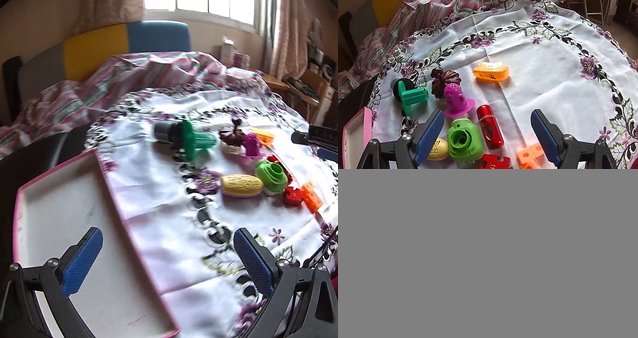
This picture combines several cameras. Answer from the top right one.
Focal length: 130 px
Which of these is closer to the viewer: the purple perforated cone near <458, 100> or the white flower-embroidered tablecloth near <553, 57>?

The purple perforated cone is closer to the camera.

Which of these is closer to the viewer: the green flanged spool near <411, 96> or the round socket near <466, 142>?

The round socket is closer to the camera.

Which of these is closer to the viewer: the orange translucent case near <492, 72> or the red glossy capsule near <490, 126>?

The red glossy capsule is closer to the camera.

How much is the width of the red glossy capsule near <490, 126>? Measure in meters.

Around 0.025 m, I'd say.

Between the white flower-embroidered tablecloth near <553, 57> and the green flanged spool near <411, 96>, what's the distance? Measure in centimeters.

Close to 31.2 cm.

